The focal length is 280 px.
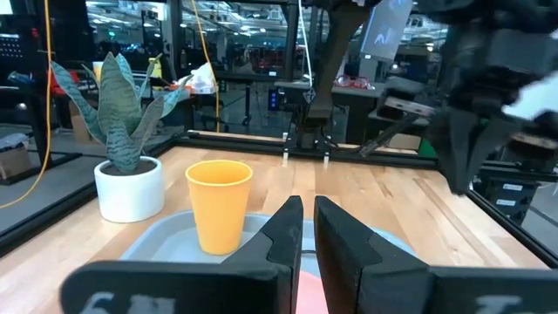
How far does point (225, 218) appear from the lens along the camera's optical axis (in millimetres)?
344

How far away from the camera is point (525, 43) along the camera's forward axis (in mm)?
234

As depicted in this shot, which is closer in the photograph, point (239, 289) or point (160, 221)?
point (239, 289)

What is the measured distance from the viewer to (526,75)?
0.233 meters

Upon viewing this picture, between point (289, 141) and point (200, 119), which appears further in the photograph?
point (200, 119)

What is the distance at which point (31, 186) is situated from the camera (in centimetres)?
215.6

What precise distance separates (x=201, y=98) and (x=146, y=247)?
7.632ft

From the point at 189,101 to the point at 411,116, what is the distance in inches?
91.15

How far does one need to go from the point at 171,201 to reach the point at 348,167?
17.39 inches

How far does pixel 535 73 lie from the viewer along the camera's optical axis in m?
0.231

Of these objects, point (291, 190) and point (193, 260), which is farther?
point (291, 190)

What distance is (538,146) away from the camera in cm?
28.9

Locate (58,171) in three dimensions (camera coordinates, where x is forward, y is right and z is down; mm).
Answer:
(2437, -1944, 99)

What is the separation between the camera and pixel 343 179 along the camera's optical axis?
0.654m

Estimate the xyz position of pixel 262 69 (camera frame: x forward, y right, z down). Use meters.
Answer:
(3.626, -0.240, -1.165)

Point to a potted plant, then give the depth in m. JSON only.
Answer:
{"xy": [126, 148], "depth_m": 0.415}

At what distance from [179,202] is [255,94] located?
3.258 metres

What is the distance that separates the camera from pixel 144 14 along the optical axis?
11.085ft
